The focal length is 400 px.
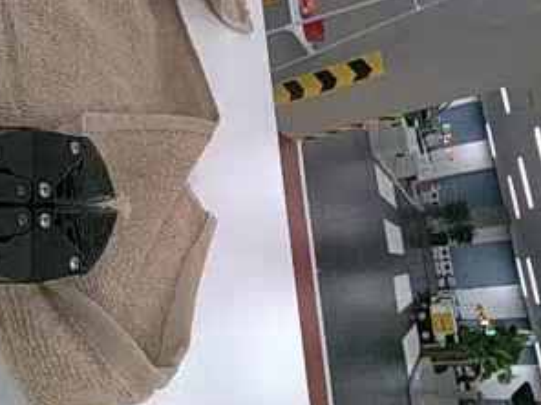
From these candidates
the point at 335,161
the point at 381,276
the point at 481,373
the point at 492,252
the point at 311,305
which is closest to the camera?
the point at 311,305

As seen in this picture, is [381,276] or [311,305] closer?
[311,305]

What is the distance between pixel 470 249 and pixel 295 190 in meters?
12.962

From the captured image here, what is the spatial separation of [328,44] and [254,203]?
1909 millimetres

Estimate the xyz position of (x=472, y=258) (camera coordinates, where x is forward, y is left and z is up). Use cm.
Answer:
(1399.6, -690.4, -192.1)

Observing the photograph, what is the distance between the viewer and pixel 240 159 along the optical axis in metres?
0.423

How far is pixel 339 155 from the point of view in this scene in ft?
15.082

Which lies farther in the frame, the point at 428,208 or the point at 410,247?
the point at 428,208

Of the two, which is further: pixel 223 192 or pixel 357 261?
pixel 357 261

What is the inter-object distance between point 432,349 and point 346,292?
16.941 ft

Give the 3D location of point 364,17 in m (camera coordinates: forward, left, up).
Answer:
(2.131, -0.495, 0.986)

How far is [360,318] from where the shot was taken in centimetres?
415.1

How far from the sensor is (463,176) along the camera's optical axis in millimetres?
14093

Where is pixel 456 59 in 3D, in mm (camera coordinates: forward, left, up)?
(2107, -958, 745)

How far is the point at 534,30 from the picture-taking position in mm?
1932

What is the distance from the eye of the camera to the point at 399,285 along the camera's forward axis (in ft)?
22.871

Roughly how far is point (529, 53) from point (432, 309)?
6.859 metres

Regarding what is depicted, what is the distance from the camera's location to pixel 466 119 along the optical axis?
555.08 inches

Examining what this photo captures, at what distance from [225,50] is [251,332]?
0.982 ft

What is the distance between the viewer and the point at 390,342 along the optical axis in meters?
5.358

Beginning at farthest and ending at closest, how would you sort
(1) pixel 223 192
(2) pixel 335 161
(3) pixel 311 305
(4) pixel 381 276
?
(4) pixel 381 276
(2) pixel 335 161
(3) pixel 311 305
(1) pixel 223 192

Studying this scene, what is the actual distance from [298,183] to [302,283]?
77.6 cm

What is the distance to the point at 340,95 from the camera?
2386 millimetres
